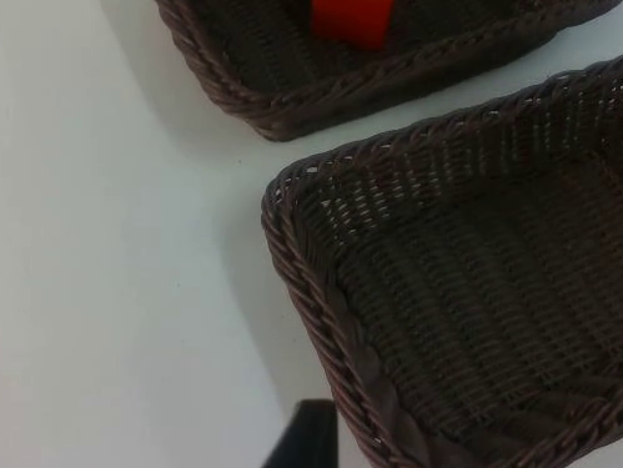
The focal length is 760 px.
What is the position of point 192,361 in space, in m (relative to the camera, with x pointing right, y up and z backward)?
(-0.064, -0.069, -0.418)

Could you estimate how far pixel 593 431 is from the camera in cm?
34.8

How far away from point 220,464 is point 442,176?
0.663 ft

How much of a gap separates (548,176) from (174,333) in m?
0.248

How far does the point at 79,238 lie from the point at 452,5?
29.7cm

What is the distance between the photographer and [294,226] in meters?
0.393

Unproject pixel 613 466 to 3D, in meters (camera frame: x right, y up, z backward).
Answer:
(0.161, -0.123, -0.402)

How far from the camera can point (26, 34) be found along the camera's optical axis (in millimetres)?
521

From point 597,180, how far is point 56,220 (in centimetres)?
33.0

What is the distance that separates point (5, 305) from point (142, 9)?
229 mm

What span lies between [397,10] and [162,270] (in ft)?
0.801

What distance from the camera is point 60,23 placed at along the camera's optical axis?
528mm

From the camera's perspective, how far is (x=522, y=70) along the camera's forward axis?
1.747ft

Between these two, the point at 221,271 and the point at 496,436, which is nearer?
the point at 496,436

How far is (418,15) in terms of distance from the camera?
53.0 centimetres

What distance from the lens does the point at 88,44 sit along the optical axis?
0.521m

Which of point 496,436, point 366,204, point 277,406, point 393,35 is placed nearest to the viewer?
point 496,436

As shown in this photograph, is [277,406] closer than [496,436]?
No

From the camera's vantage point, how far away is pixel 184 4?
17.64 inches

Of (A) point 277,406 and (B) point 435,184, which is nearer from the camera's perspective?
(A) point 277,406

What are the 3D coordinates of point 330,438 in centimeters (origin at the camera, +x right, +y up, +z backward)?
(0.2, -2.7, -10.0)

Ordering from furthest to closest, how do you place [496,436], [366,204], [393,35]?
1. [393,35]
2. [366,204]
3. [496,436]

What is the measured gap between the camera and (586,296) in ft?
1.435
